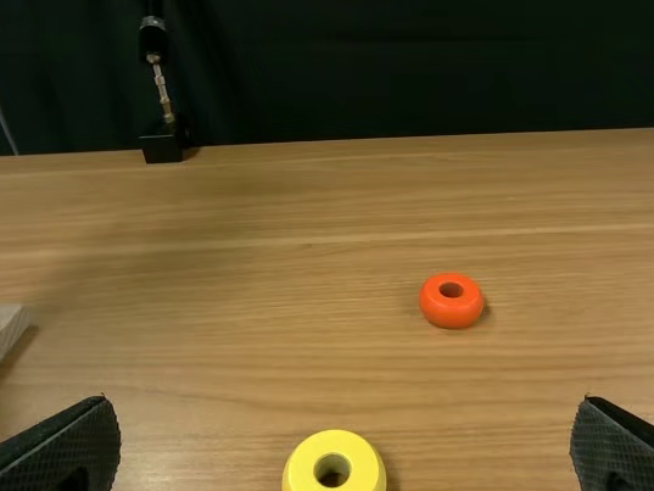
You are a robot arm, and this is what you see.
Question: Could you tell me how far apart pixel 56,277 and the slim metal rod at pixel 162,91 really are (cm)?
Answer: 29cm

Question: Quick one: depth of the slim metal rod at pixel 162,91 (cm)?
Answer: 59cm

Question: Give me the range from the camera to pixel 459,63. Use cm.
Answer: 66cm

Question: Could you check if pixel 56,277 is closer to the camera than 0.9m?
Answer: Yep

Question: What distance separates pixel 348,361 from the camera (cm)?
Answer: 30cm

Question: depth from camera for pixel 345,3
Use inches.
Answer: 25in

